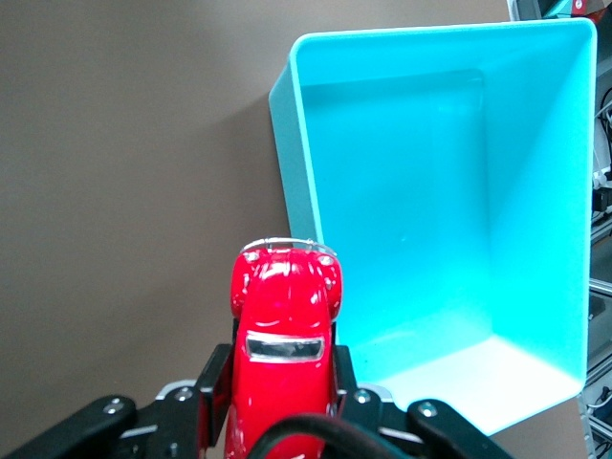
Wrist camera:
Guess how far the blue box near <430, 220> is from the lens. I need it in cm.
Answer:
38.5 centimeters
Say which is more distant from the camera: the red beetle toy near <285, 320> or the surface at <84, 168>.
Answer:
The surface at <84, 168>
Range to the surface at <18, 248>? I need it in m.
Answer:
0.254 meters
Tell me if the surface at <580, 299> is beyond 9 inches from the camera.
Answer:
Yes
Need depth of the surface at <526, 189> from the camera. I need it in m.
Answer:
0.361 meters
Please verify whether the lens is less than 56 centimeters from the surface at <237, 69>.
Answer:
Yes
